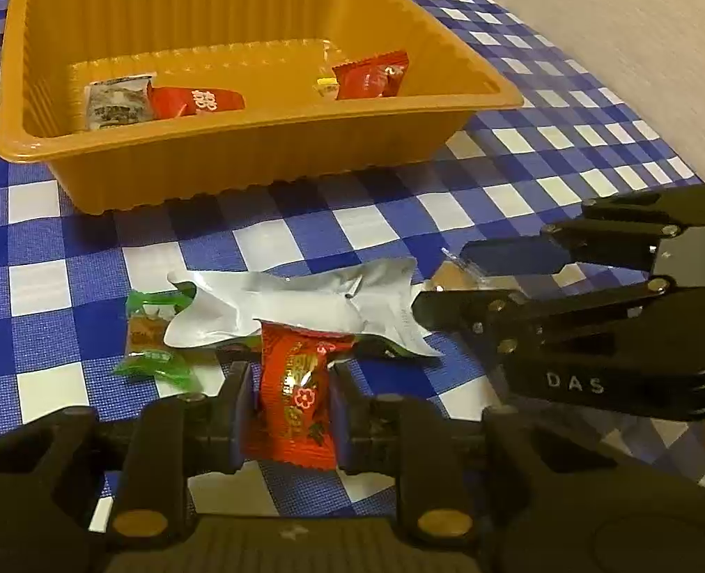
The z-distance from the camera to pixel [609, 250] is 21 cm.
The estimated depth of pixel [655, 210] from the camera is 20 cm.
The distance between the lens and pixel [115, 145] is 18 cm.
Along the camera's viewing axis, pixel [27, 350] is 18 cm out.
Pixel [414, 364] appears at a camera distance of 23 cm.
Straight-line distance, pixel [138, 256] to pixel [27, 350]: 7 cm.
